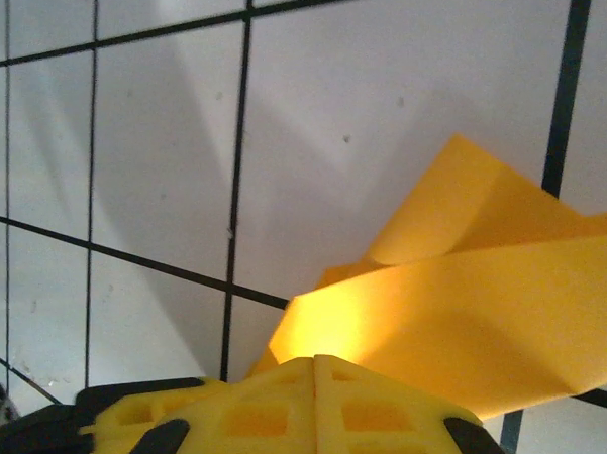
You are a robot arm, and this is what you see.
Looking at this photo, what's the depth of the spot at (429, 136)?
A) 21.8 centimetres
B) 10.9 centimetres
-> B) 10.9 centimetres
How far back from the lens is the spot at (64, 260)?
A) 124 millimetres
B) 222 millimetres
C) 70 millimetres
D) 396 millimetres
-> B) 222 millimetres
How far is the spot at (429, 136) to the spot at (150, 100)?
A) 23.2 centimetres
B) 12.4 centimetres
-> B) 12.4 centimetres
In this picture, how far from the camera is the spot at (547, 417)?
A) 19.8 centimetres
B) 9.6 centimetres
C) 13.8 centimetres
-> B) 9.6 centimetres
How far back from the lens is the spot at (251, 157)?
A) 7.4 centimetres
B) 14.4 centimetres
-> B) 14.4 centimetres
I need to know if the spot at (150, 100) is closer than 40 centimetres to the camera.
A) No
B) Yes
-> B) Yes
